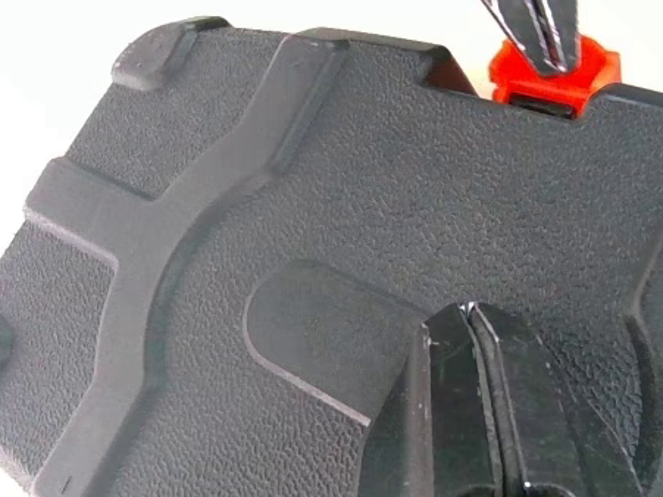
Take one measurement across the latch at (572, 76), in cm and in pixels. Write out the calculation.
Real size ~ 2.7 cm
Opposite edges: (493, 82), (621, 73)
Size in the image = sqrt((621 - 493)**2 + (82 - 73)**2) = 128 px
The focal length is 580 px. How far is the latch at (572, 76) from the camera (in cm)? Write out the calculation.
Depth = focal length * real size / size in the image = 580 * 2.7 / 128 = 12.2 cm
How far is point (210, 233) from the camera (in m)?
0.140
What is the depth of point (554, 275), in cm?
11.4
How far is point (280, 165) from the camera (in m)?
0.139
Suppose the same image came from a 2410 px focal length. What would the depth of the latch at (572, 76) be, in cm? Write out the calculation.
Depth = focal length * real size / size in the image = 2410 * 2.7 / 128 = 50.8 cm
